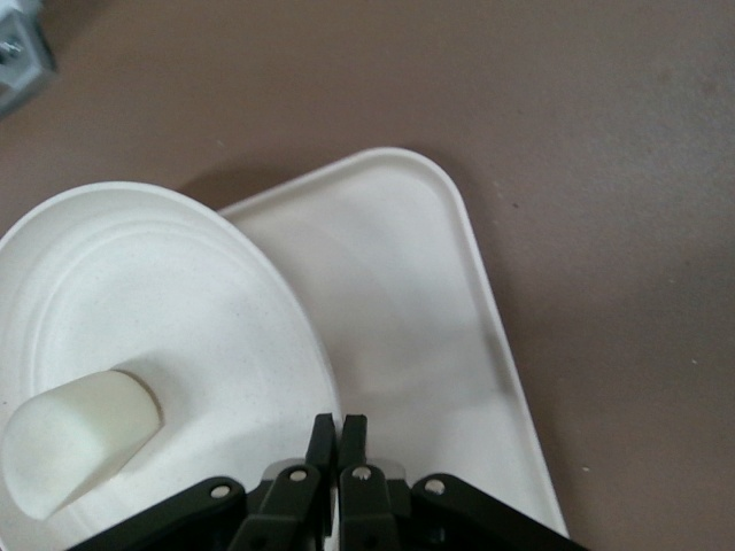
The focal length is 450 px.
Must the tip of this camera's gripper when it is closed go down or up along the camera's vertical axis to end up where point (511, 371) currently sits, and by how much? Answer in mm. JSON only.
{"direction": "up", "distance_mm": 22}

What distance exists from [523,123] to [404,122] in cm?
4.9

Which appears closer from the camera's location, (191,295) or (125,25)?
(191,295)

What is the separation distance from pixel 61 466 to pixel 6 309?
0.086 meters

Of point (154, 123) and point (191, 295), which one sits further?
point (154, 123)

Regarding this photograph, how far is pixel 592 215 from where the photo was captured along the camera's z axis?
17.4cm

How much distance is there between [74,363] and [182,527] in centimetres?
15.8

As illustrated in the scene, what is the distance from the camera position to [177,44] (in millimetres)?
223

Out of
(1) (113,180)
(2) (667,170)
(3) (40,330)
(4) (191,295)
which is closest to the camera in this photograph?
(2) (667,170)

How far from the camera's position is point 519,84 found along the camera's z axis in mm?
179

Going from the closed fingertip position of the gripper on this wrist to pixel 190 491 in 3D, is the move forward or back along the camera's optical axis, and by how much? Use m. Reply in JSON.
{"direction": "back", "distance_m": 0.054}

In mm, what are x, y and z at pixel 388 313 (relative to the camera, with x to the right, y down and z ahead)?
(8, 16, 194)

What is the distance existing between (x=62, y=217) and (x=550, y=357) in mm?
214

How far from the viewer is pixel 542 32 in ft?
0.575

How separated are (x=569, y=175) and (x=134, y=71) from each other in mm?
220

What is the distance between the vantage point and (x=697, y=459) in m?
0.168

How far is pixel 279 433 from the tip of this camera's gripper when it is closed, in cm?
3.3

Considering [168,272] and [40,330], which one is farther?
[40,330]

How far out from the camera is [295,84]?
0.205 m

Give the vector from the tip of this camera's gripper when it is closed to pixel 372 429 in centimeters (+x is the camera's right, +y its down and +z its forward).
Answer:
(1.2, 0.9, 3.5)

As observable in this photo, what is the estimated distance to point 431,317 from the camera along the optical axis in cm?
18.9

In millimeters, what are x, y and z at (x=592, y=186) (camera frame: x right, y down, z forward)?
(87, -36, 173)

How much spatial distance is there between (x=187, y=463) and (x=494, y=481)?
5.32 inches

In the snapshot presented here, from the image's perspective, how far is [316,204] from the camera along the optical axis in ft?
0.655

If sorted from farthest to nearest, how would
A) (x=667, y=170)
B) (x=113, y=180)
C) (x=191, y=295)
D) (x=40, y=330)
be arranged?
(x=113, y=180)
(x=40, y=330)
(x=191, y=295)
(x=667, y=170)

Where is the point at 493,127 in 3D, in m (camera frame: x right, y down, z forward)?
(0.051, -0.061, 0.182)

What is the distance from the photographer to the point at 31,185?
25.5cm
